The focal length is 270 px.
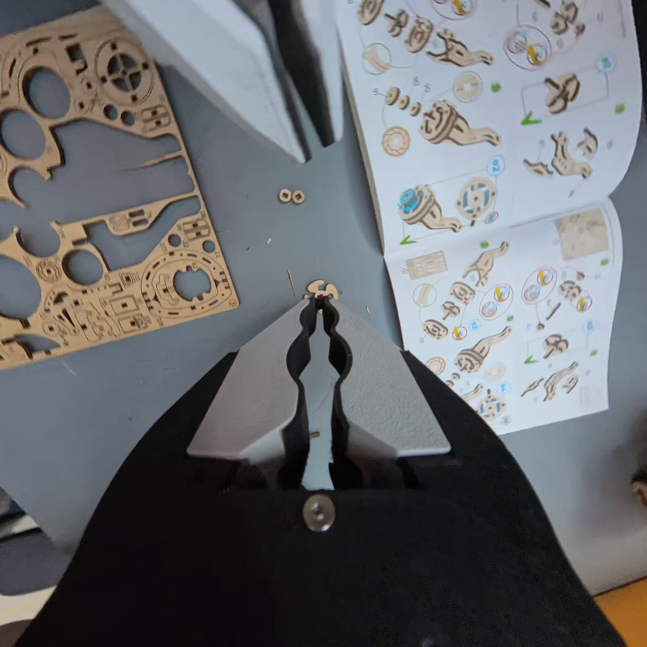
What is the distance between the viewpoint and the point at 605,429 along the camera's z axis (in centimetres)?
20.9

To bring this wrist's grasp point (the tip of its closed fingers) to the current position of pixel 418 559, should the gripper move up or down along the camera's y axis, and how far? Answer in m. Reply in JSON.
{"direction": "down", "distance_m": 0.052}

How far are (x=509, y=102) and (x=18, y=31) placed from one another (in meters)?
0.258

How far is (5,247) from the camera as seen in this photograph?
156mm

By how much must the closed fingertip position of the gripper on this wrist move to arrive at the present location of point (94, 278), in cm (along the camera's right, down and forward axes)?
(-14.4, -1.5, 1.9)

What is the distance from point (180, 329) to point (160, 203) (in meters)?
0.078

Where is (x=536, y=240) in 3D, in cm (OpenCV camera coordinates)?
(13.2, -5.1, 16.8)

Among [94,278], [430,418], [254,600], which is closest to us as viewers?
[254,600]

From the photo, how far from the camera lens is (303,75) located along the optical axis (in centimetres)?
7.3

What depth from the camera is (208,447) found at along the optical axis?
2.57 inches

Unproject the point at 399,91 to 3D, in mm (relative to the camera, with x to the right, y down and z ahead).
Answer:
(40, -122, 143)

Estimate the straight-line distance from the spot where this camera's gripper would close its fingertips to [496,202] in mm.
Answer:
116

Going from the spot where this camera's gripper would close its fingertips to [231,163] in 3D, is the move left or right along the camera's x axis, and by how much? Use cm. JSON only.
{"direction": "left", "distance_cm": 5.3}

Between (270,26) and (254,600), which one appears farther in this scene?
(270,26)

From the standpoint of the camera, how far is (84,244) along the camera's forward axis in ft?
0.533

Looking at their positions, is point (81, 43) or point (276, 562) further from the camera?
point (81, 43)

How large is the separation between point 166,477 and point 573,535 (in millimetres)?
340

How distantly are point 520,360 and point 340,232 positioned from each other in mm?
155

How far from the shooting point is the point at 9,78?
14.3cm

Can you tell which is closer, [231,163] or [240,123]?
[240,123]

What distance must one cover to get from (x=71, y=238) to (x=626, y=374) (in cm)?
38.1

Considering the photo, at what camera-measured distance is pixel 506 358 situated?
0.190 metres

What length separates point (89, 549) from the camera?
0.049m

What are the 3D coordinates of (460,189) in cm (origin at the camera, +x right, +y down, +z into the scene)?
(7.7, -7.5, 15.2)

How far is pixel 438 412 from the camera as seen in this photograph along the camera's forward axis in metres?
0.074

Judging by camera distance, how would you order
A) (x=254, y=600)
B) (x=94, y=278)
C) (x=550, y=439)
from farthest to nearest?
(x=550, y=439) → (x=94, y=278) → (x=254, y=600)

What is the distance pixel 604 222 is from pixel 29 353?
37.0cm
